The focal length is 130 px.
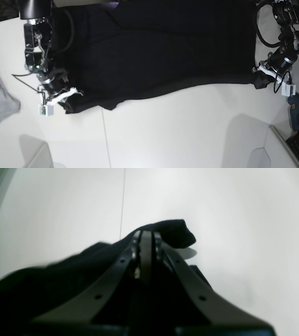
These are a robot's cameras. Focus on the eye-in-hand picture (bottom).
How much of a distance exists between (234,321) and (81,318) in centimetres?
5.5

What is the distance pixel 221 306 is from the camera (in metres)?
0.053

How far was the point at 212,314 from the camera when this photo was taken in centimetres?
4.8

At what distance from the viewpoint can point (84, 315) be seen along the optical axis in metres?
0.047

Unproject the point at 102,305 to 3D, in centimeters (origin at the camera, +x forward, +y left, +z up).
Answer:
(5.3, 2.0, -2.2)

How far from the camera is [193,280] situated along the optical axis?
0.069 metres

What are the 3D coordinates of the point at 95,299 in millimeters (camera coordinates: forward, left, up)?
(57, 25, -21)

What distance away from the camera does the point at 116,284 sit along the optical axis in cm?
6.8

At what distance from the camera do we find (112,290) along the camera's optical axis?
0.062m

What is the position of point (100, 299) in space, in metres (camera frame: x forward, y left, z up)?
(0.057, 0.022, -0.021)

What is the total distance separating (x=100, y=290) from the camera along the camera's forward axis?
0.206ft

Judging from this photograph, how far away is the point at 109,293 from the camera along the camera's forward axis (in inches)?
2.41

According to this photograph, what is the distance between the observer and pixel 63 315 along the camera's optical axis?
4.8cm
